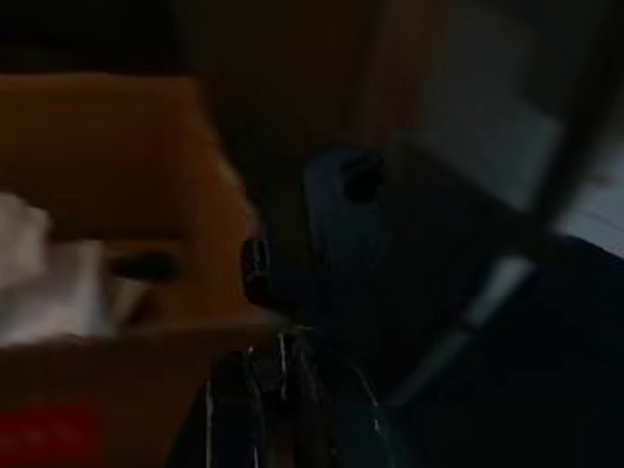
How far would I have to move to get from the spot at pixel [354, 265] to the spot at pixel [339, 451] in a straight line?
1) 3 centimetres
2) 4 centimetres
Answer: 2
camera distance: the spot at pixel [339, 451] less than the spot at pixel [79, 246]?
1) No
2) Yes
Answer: 2
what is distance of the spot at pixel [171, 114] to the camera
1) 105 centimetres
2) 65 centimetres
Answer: 2
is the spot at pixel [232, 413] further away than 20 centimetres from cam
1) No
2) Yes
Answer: 1
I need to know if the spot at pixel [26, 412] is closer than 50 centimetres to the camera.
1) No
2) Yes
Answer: 2
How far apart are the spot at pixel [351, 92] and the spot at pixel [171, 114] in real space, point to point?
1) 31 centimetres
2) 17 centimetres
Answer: 2
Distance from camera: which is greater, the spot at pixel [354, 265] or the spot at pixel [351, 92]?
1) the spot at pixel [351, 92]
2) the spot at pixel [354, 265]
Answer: 1
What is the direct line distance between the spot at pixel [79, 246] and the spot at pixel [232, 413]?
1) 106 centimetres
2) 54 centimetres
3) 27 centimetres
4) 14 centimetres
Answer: 2
